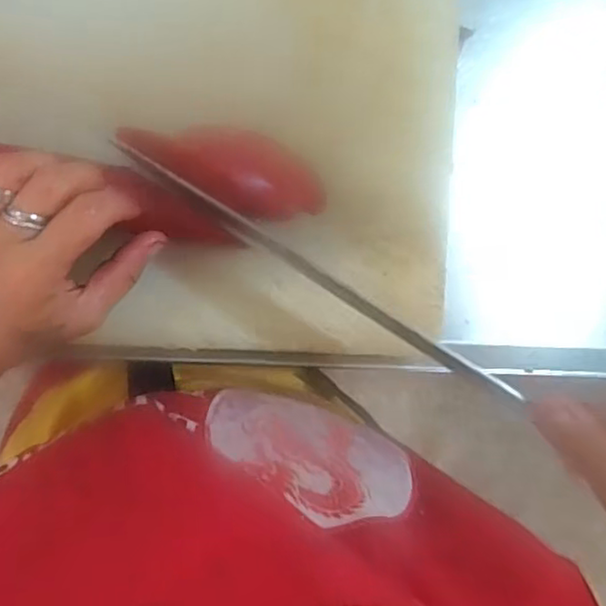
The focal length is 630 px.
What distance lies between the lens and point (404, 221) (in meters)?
0.397

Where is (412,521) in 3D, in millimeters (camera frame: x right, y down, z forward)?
(39, 82, 261)

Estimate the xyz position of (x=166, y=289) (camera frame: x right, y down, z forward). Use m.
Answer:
(-0.080, -0.009, 0.353)

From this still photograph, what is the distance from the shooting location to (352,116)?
0.372 metres

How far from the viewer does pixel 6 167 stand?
0.852 ft

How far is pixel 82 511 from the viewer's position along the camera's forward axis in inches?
8.16

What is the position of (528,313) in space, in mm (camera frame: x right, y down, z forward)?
(224, 6, 712)

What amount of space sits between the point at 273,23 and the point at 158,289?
16.7 centimetres

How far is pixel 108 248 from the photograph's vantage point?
1.047 feet

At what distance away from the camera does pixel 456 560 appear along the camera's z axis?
0.242 meters

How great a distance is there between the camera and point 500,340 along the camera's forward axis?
72.7 cm

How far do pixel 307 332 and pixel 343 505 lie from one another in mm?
137

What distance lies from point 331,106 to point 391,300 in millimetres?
120

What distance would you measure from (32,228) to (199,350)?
133 millimetres

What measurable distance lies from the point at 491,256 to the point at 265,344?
390mm

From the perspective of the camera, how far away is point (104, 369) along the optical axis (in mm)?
453

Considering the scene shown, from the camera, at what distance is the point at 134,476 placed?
0.213 meters
